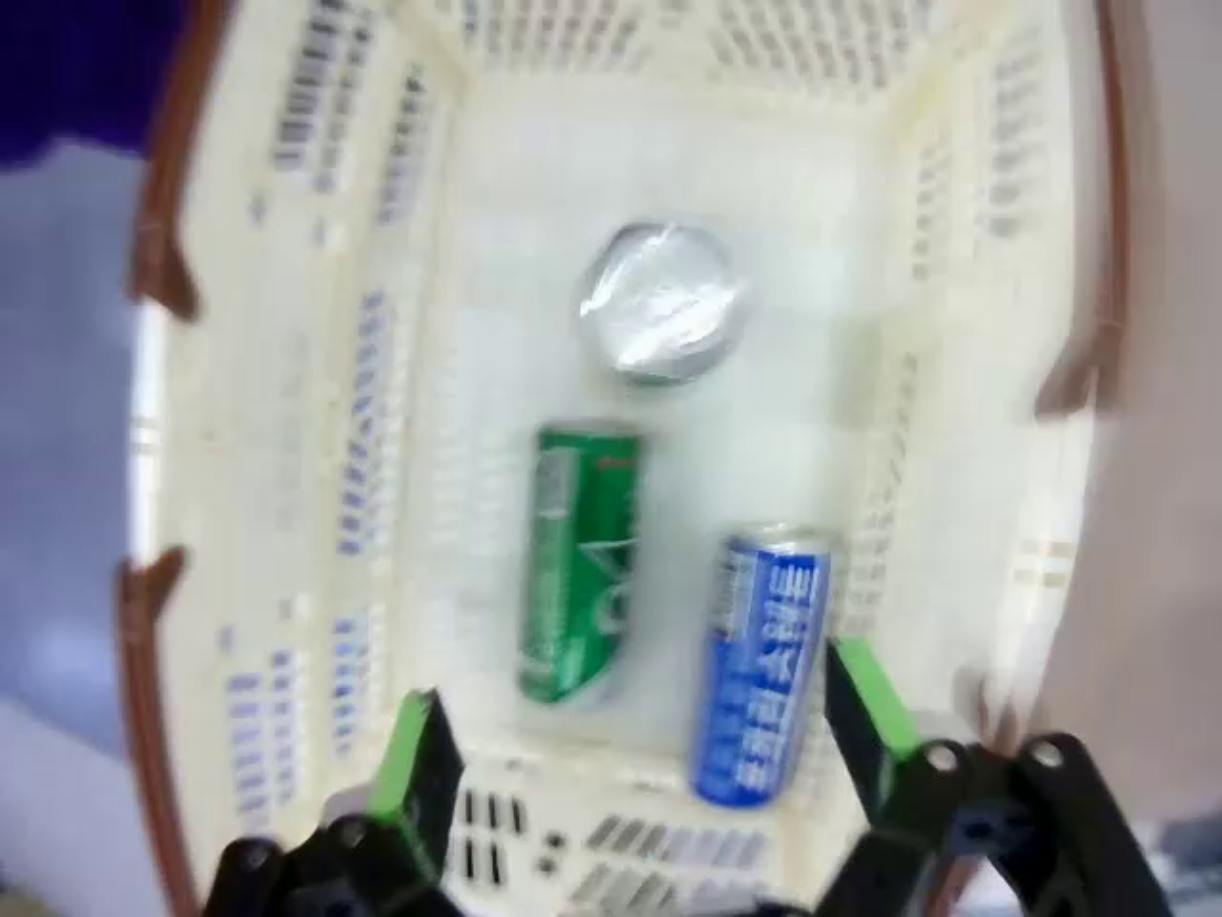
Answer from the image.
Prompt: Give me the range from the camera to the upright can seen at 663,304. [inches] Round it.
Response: 8 inches

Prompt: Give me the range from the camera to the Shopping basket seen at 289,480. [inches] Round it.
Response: 10 inches

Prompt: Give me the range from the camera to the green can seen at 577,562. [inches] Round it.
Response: 12 inches

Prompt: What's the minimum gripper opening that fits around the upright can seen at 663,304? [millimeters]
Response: 51 millimeters

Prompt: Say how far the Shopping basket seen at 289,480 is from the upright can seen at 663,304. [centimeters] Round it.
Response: 15 centimeters

